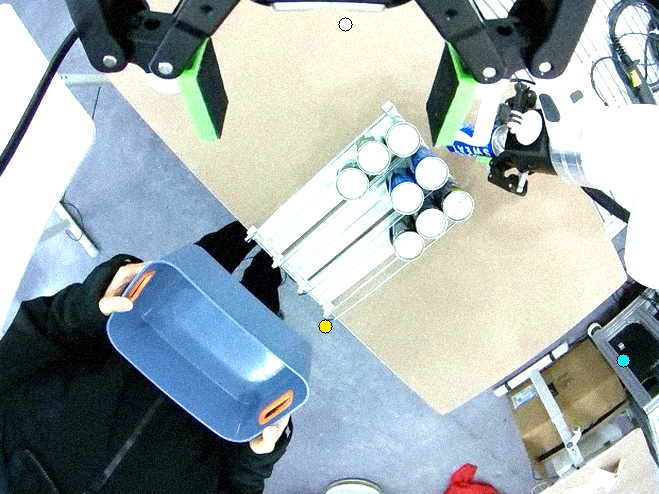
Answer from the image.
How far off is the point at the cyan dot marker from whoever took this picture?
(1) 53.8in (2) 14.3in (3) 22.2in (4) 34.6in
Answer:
1
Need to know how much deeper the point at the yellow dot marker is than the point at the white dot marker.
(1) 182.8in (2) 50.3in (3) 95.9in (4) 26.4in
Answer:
2
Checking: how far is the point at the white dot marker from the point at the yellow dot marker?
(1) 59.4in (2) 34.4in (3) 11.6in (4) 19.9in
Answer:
1
